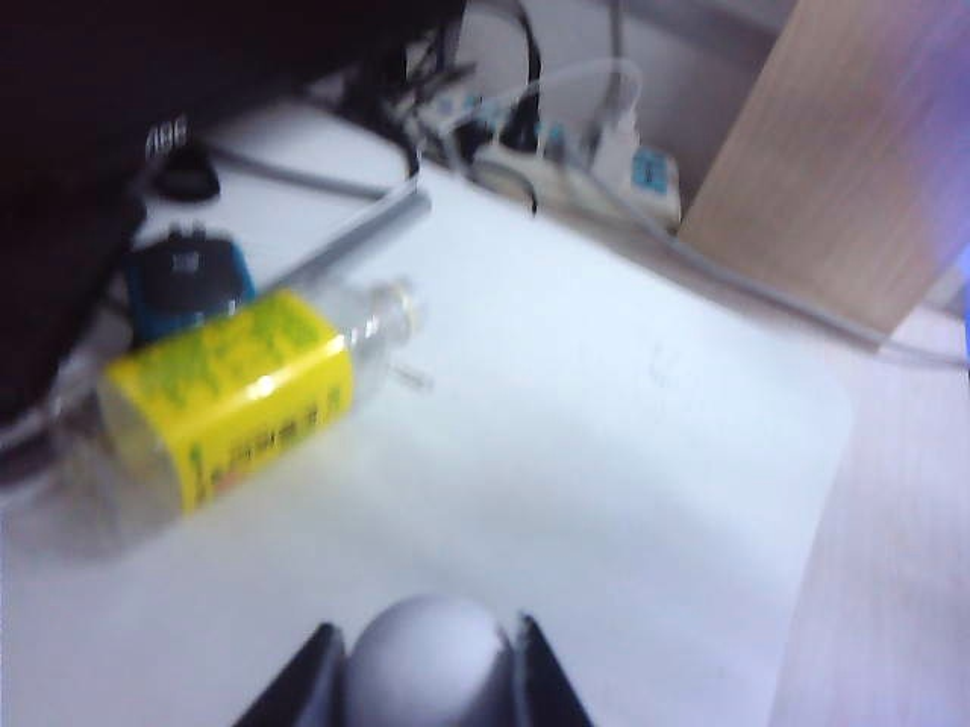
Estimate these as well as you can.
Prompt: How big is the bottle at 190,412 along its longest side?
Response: 167 mm

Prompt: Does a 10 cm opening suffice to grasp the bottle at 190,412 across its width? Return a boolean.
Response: True

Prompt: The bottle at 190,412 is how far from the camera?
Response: 253 mm

